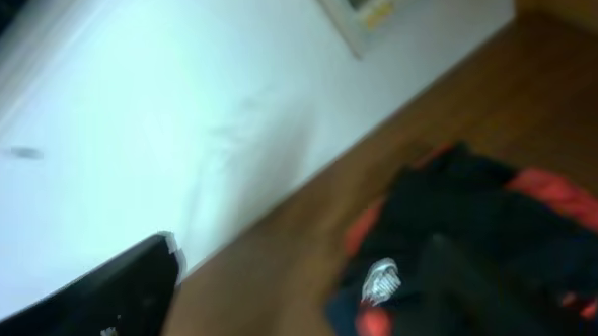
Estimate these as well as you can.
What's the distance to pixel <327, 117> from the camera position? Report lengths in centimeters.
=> 47.9 cm
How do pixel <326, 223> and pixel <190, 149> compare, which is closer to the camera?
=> Pixel <190, 149>
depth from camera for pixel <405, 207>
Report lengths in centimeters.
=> 31.8 cm
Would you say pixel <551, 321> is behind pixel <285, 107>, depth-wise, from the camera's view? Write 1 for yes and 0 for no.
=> 0
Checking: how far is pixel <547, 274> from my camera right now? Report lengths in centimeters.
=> 23.2 cm
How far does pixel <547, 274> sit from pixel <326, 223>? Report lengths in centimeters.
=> 30.0 cm
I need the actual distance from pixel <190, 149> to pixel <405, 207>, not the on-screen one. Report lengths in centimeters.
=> 27.8 cm
